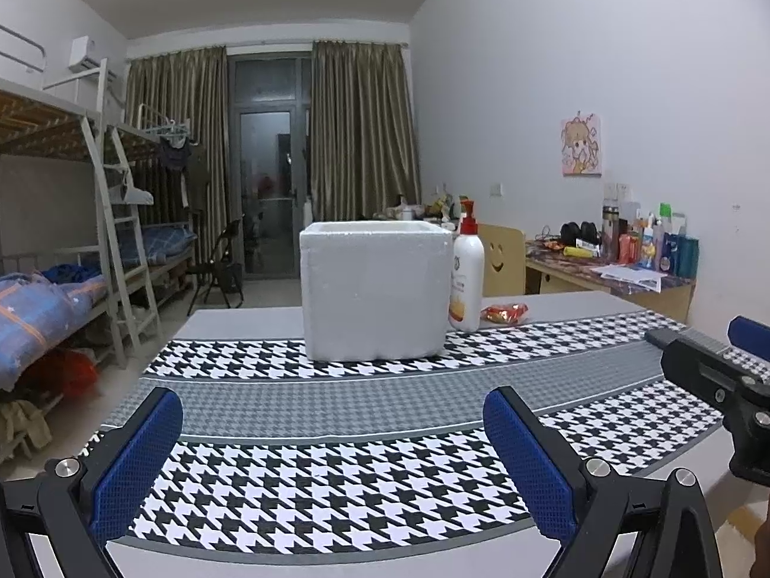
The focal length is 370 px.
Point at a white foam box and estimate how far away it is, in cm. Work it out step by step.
Position in the image: (375, 289)
Opposite edges: (301, 292), (449, 288)
Span in the image = √((449 − 301)² + (292 − 288)²) = 148 px
True span ≈ 17.2 cm
Distance = focal length × true span ÷ span in the image = 370 × 17.2 ÷ 148 = 43.0 cm
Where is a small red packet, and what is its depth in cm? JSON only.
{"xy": [505, 312], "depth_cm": 54.2}
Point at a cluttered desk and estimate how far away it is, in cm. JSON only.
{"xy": [620, 273], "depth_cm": 88.4}
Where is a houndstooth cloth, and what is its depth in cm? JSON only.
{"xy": [329, 487], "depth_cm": 23.3}
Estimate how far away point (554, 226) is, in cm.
169.8
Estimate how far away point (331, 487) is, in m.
0.23
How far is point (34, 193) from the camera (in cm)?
205.2
